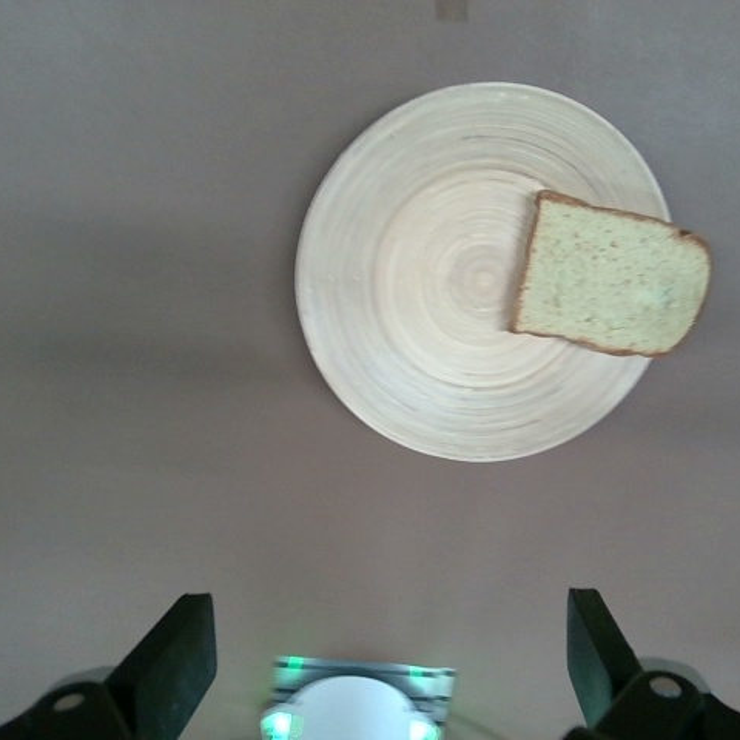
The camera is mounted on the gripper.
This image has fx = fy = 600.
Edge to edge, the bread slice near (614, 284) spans 14 cm.
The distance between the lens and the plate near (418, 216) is 48 cm.
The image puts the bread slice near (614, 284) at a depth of 47 cm.
